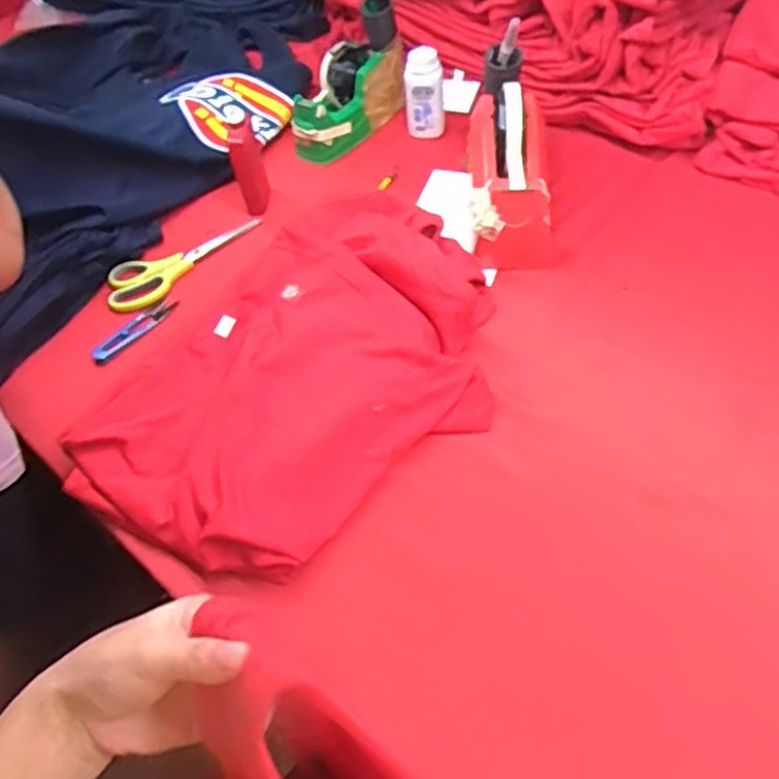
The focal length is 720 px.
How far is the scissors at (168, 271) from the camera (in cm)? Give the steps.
Edges: (108, 277), (258, 226)
True span across the line of sight ≈ 17.6 cm
Apparent span = √((258 - 108)² + (277 - 226)²) = 158 px
Distance = focal length × true span / apparent span = 720 × 17.6 / 158 = 80.2 cm
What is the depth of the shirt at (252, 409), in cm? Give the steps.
Edges: (151, 545), (463, 249)
True span across the line of sight ≈ 37.7 cm
Apparent span = √((463 - 151)² + (545 - 249)²) = 430 px
Distance = focal length × true span / apparent span = 720 × 37.7 / 430 = 63.1 cm
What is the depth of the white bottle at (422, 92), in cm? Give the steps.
Edges: (421, 45), (427, 140)
True span across the line of sight ≈ 11.2 cm
Apparent span = √((427 - 421)² + (140 - 45)²) = 95 px
Distance = focal length × true span / apparent span = 720 × 11.2 / 95 = 84.9 cm
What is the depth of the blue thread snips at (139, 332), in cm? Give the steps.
Edges: (94, 363), (173, 302)
True span across the line of sight ≈ 10.2 cm
Apparent span = √((173 - 94)² + (363 - 302)²) = 100 px
Distance = focal length × true span / apparent span = 720 × 10.2 / 100 = 73.4 cm
